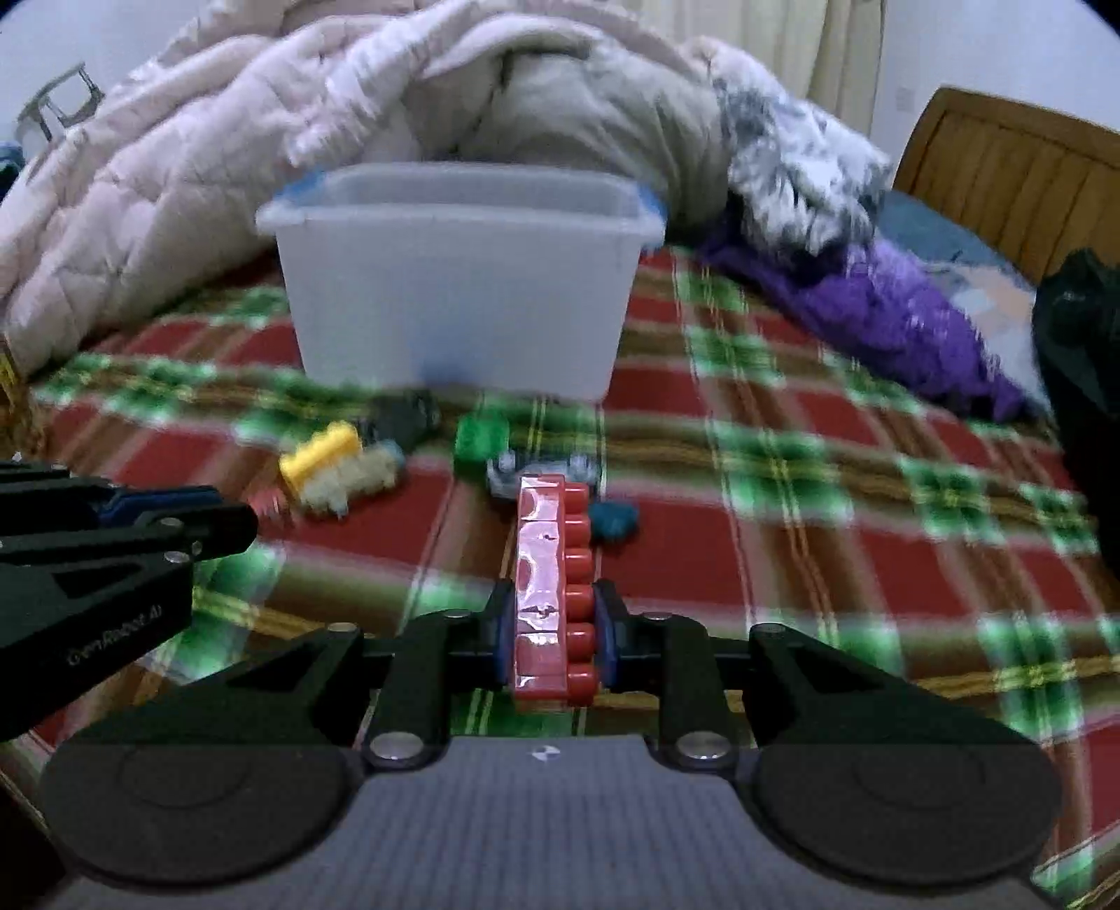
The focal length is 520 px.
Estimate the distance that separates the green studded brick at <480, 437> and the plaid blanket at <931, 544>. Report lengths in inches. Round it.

around 12 inches

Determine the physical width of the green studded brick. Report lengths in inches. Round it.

around 1 inch

